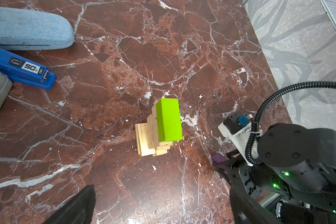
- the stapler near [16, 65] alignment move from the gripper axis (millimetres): left: 228, up: 63
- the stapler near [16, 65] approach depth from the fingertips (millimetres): 161
